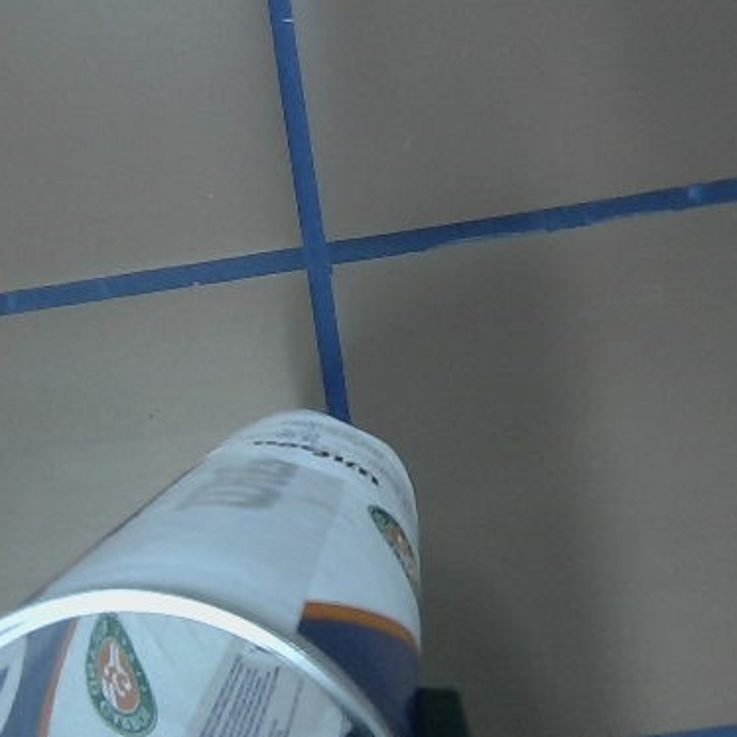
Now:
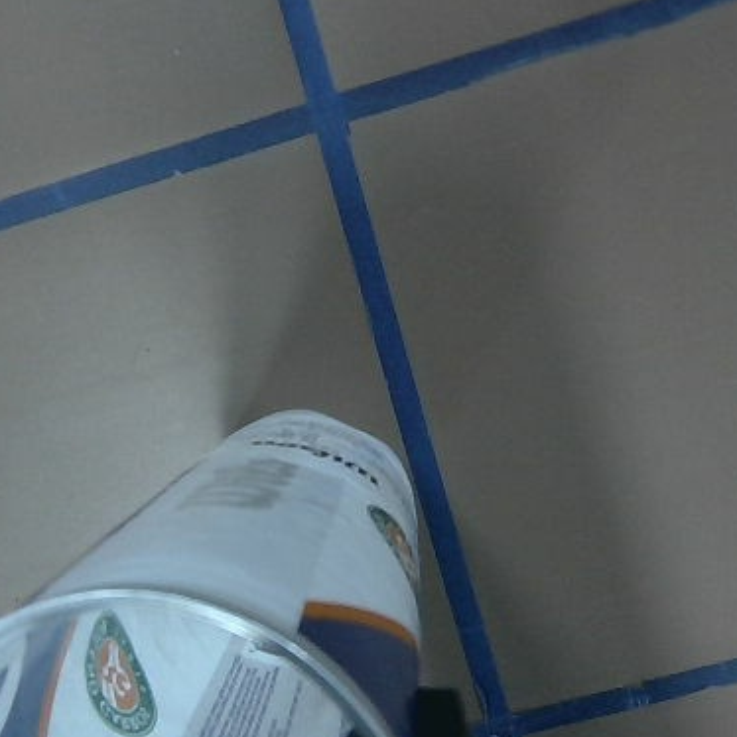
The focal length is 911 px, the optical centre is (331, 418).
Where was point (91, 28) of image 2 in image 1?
[149, 170]
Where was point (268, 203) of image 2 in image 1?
[263, 316]
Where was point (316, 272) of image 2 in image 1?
[292, 374]
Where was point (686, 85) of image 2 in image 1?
[590, 272]
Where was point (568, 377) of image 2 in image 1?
[480, 483]
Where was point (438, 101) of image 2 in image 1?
[402, 258]
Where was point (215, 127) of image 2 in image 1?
[231, 254]
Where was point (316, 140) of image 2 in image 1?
[305, 274]
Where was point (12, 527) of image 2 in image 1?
[16, 545]
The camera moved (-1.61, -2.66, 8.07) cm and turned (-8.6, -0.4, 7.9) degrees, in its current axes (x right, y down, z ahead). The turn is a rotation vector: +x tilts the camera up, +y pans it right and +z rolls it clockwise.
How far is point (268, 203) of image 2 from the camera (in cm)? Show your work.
Match in image 1: (263, 316)
Lens distortion: small
Without the rotation = (263, 316) rotated by (8.6, 0.4, -7.9) degrees = (244, 185)
Parallax in x = 244 - 268 = -24 px
Pixels from centre = 244 - 331 = -87 px
Depth = (focal length × move right - pixels from centre × move ahead) / parallax = (911 × (-1.61) - (-87) × 8.07) / (-24) = (-1466.71 - (-702.09)) / (-24) = -764.62 / (-24) = 31.9 cm
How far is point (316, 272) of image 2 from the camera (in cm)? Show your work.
Match in image 1: (292, 374)
Lens distortion: small
Without the rotation = (292, 374) rotated by (8.6, 0.4, -7.9) degrees = (282, 241)
Parallax in x = 282 - 316 = -34 px
Pixels from centre = 282 - 331 = -49 px
Depth = (focal length × move right - pixels from centre × move ahead) / parallax = (911 × (-1.61) - (-49) × 8.07) / (-34) = (-1466.71 - (-395.43)) / (-34) = -1071.28 / (-34) = 31.5 cm
